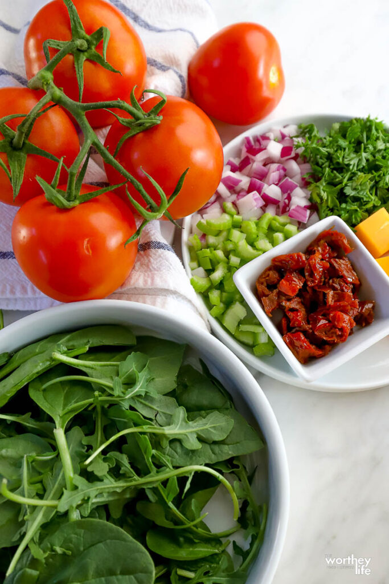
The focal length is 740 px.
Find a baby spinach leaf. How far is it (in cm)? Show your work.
Position in the image: (218, 449)
Opposite edges: (166, 454), (257, 433)
Size in the image = sqrt((257 - 166)^2 + (454 - 433)^2) = 93 px
Actual size ≈ 5.2 cm
Depth = focal length * actual size / size in the image = 740 * 5.2 / 93 = 41.4 cm
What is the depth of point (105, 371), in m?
0.418
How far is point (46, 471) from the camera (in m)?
0.388
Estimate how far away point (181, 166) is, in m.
0.448
